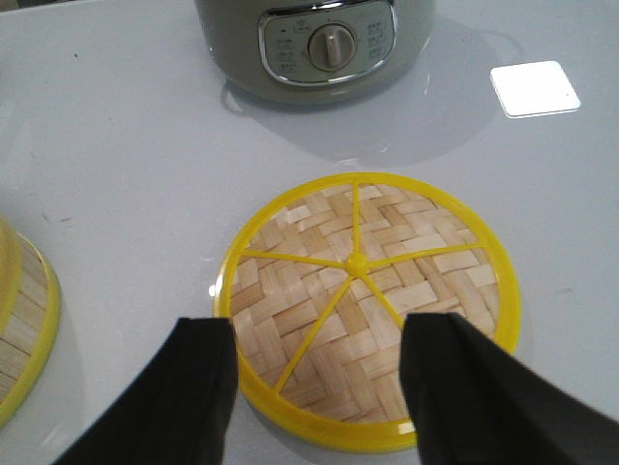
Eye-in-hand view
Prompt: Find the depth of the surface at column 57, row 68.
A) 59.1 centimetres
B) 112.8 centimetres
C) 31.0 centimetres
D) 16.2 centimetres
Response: A)

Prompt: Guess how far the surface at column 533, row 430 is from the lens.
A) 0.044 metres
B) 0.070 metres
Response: B)

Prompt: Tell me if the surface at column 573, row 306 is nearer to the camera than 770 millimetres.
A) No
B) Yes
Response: B)

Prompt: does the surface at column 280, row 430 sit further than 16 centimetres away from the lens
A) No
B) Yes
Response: B)

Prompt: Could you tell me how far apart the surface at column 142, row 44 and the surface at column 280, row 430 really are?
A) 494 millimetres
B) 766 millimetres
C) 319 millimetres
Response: A)

